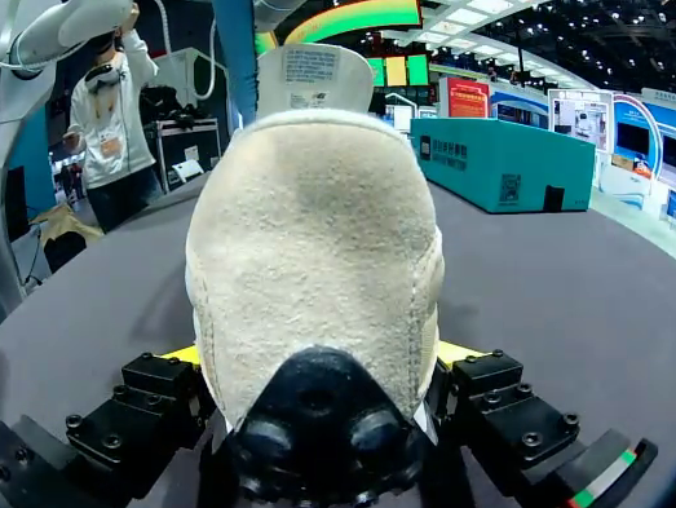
3D dist pixel (530, 265) to pixel (353, 25) (centimeters)	661.3
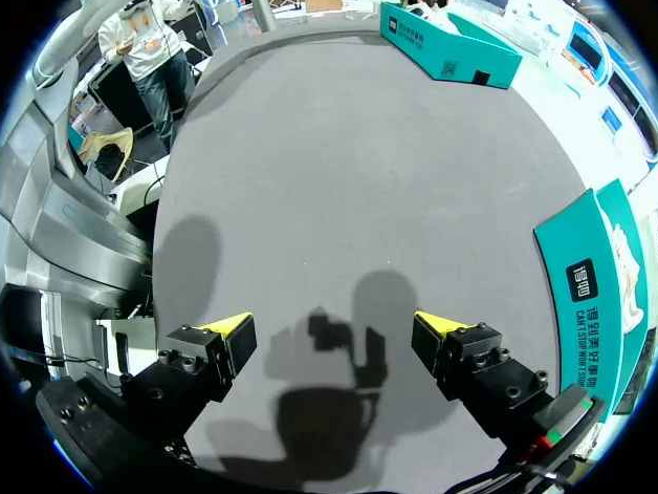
3D dist pixel (268, 81) to pixel (220, 277) (centimeters)	45.0
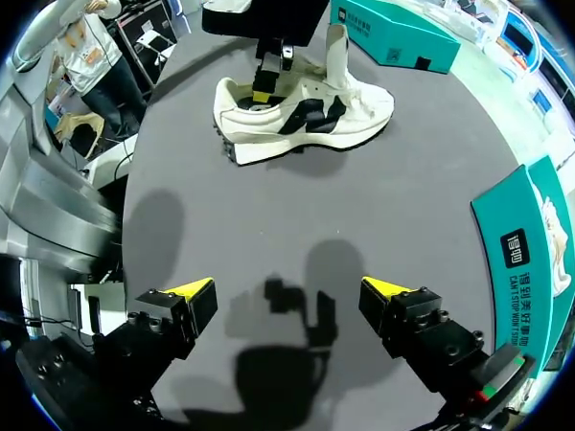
3D dist pixel (452, 207) to pixel (424, 185) (centimeters)	6.7
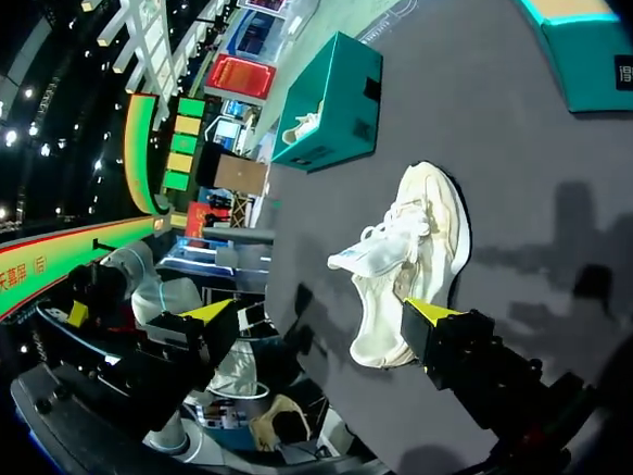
3D dist pixel (367, 250) to pixel (264, 151) (centimeters)	569.2
